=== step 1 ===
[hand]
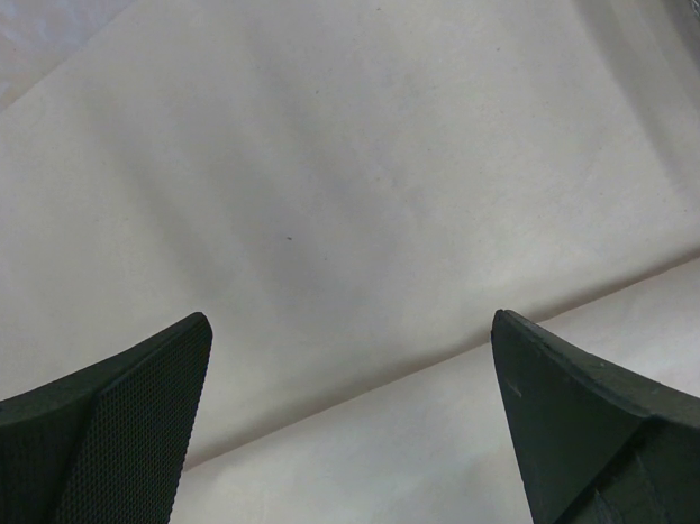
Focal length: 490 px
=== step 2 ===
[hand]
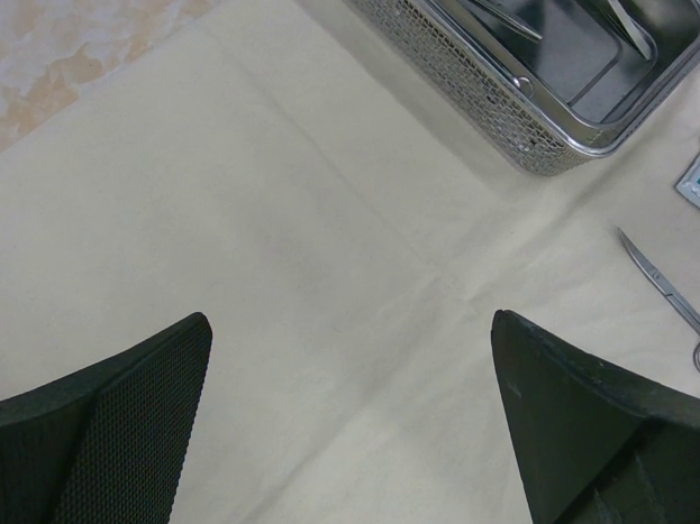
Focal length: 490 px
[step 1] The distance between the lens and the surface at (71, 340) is twenty-eight centimetres.
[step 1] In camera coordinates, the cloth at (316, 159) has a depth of twenty-four centimetres.
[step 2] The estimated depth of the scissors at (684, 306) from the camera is thirty-seven centimetres.
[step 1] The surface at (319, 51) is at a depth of twenty-three centimetres.
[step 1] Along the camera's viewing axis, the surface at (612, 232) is twenty-three centimetres out.
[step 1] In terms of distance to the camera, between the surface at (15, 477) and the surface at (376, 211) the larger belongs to the surface at (376, 211).
